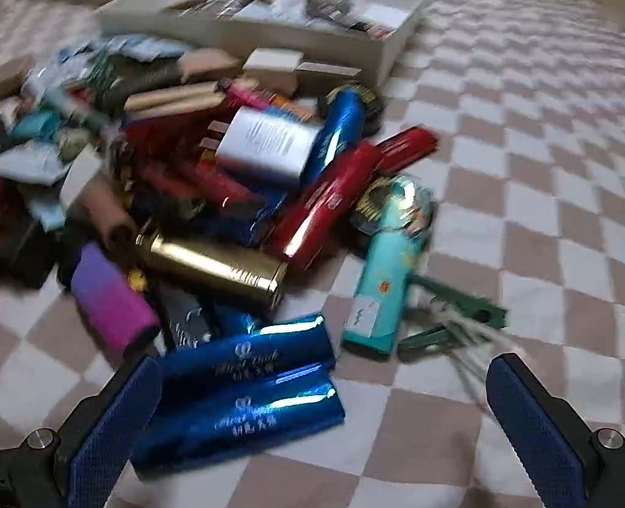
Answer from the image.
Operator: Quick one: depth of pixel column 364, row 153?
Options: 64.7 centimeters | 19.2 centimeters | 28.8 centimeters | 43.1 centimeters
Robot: 19.2 centimeters
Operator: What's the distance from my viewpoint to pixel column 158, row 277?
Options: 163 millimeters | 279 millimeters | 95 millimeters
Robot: 163 millimeters
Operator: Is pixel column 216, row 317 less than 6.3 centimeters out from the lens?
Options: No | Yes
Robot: No
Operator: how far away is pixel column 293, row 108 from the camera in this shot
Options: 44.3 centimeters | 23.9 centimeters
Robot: 23.9 centimeters
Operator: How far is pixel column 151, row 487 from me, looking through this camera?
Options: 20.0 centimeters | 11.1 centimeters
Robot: 11.1 centimeters
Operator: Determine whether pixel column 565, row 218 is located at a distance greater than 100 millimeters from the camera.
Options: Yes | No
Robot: Yes
